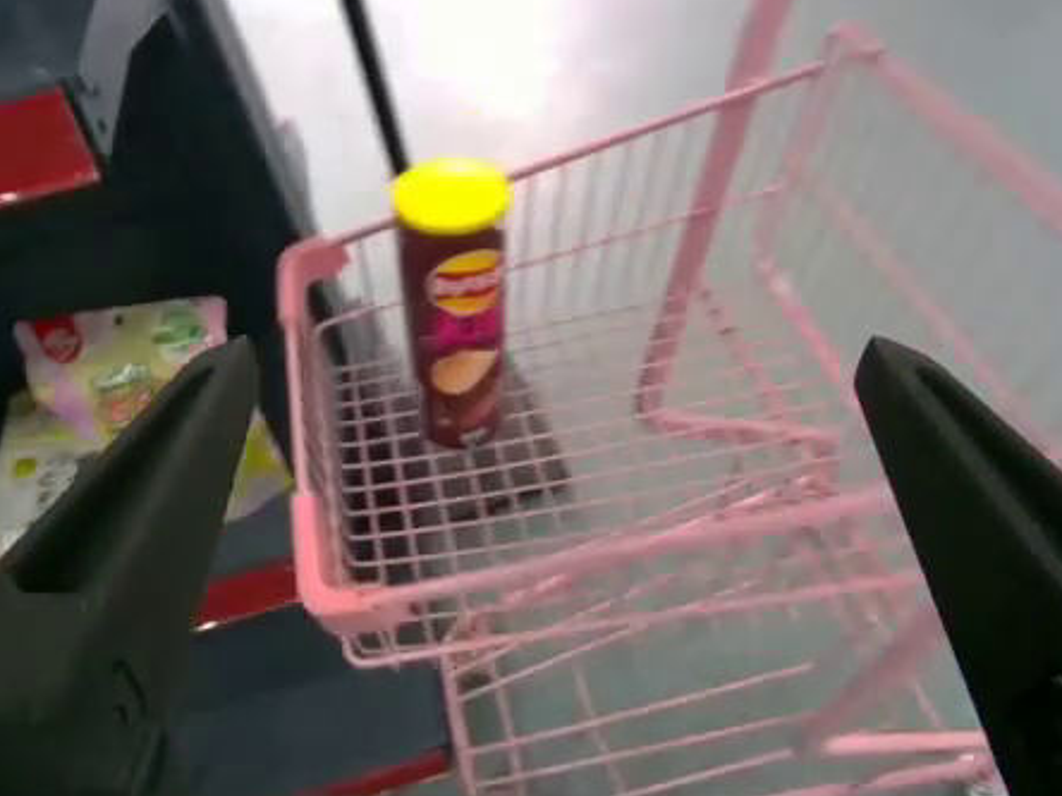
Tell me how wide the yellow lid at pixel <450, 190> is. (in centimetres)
6.7 centimetres
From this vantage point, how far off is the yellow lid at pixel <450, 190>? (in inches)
17.8 inches
